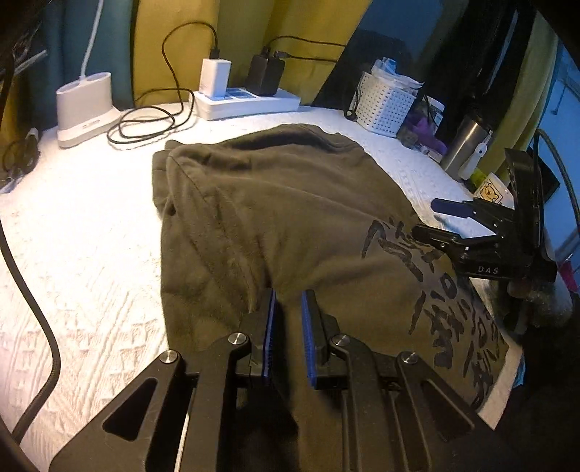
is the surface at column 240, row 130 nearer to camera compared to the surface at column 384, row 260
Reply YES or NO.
NO
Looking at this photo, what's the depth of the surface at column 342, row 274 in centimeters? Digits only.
14.0
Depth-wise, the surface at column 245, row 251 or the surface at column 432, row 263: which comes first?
surface at column 245, row 251
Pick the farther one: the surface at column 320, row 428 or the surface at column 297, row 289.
surface at column 297, row 289
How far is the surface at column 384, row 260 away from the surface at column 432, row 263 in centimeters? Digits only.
6.0
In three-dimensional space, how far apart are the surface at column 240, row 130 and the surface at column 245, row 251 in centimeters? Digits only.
20.3
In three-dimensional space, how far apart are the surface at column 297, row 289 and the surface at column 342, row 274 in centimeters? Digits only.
3.2
